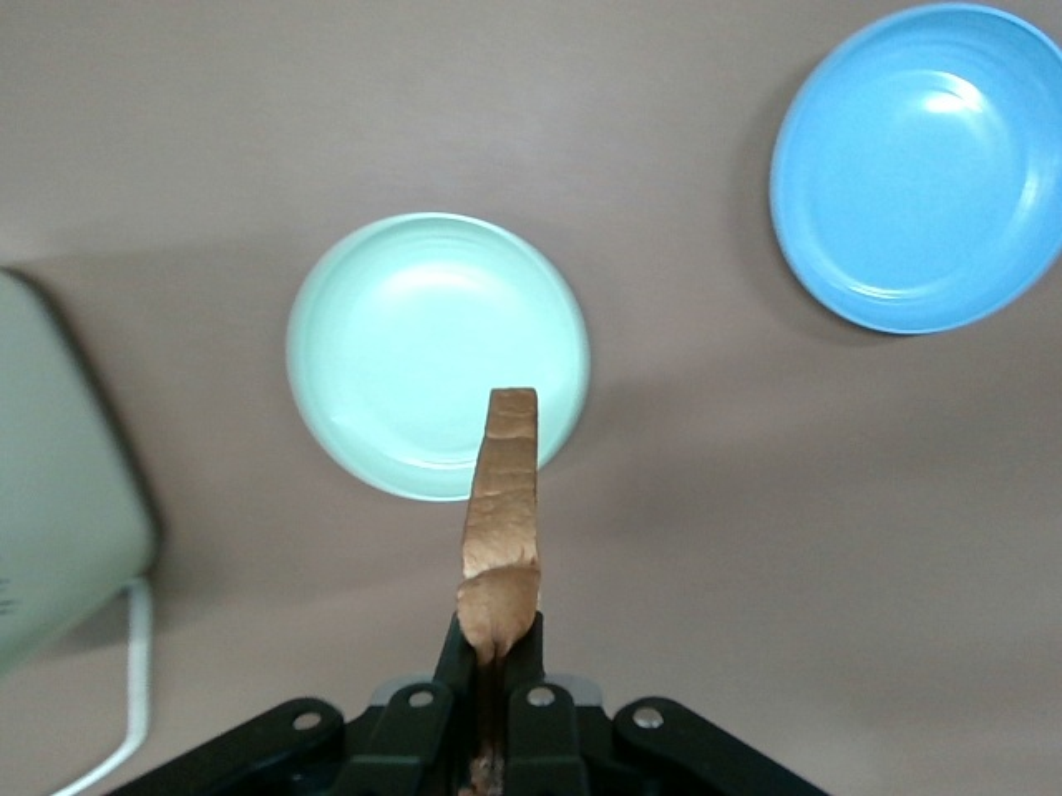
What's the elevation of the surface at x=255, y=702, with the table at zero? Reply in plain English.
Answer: It's 0.0 centimetres up.
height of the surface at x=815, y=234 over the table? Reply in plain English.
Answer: Its height is 1.7 centimetres.
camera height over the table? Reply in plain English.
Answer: The camera is at 45.3 centimetres.
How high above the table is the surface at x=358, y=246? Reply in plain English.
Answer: Its height is 1.9 centimetres.
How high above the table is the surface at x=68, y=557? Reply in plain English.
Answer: Its height is 9.8 centimetres.
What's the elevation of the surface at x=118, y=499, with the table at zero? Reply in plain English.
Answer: It's 3.9 centimetres up.
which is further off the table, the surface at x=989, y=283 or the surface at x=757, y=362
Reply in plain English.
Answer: It's the surface at x=989, y=283.
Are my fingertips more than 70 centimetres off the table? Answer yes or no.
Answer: no
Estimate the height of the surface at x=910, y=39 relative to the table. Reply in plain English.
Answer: Its height is 1.6 centimetres.
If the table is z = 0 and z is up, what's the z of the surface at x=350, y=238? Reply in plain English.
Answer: Its height is 2.2 centimetres.
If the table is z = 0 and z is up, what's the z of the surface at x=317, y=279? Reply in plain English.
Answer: Its height is 2.1 centimetres.
